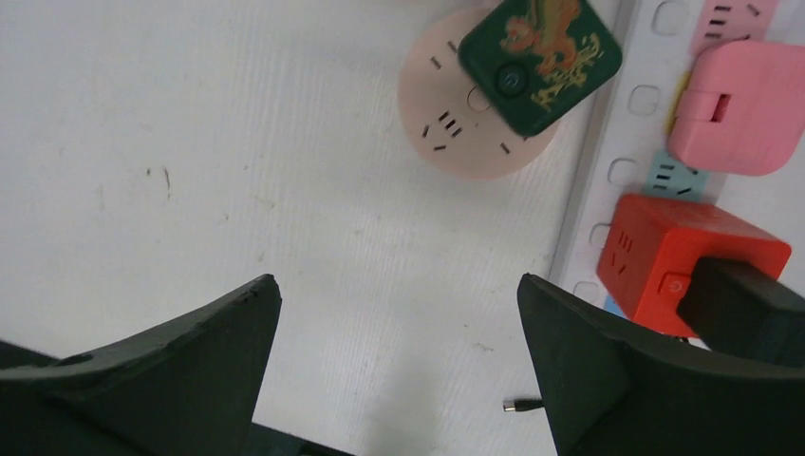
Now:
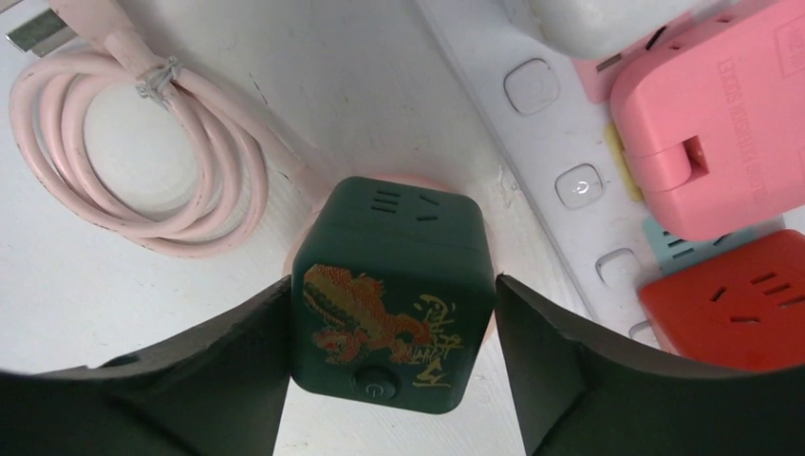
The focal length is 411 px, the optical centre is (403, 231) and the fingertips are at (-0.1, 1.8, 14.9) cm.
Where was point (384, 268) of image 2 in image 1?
[587, 2]
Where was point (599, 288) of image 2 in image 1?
[604, 178]
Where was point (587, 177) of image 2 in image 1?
[652, 96]
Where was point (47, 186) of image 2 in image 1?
out of view
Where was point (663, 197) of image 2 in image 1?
[689, 124]
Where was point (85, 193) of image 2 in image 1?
out of view
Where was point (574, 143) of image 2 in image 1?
[663, 70]
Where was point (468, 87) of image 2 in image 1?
out of view
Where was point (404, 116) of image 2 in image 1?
out of view
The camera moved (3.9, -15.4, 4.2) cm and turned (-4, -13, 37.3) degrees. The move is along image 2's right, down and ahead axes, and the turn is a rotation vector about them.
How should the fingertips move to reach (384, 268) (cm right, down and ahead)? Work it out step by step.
In image 1: (587, 2)
Lens distortion: small
Without the rotation = (587, 2) rotated by (4, 13, -37.3) degrees = (494, -166)
Disparity in y = -166 - 268 = -434 px
Pixels from centre = -166 - 231 = -397 px
Depth = (focal length · move down - pixels from centre · move ahead) / disparity = (411 · (-15.4) - (-397) · 4.2) / (-434) = (-6329.4 - (-1667.4)) / (-434) = -4662 / (-434) = 10.7 cm
Right of the camera = (x - centre x) · depth / focal length = (384 - 403) · 10.7 / 411 = -0.5 cm
Down from the camera = (y - centre y) · depth / focal length = (268 - 231) · 10.7 / 411 = 1.0 cm
From the fingertips = (right, down, depth) - fingertips = (-0.5, 1.0, 10.7) - (-0.1, 1.8, 14.9) = (-0.4, -0.8, -4.2) cm
Between the fingers? no
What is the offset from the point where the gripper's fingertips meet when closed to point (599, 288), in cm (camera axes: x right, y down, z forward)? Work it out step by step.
In image 1: (604, 178)
Lens distortion: small
Without the rotation = (604, 178) rotated by (4, 13, -37.3) degrees = (635, -21)
Disparity in y = -21 - 288 = -309 px
Pixels from centre = -21 - 231 = -252 px
Depth = (focal length · move down - pixels from centre · move ahead) / disparity = (411 · (-15.4) - (-252) · 4.2) / (-309) = (-6329.4 - (-1058.4)) / (-309) = -5271 / (-309) = 17.1 cm
Right of the camera = (x - centre x) · depth / focal length = (599 - 403) · 17.1 / 411 = 8.2 cm
Down from the camera = (y - centre y) · depth / focal length = (288 - 231) · 17.1 / 411 = 2.4 cm
From the fingertips = (right, down, depth) - fingertips = (8.2, 2.4, 17.1) - (-0.1, 1.8, 14.9) = (8.3, 0.6, 2.2) cm
Between the fingers? no
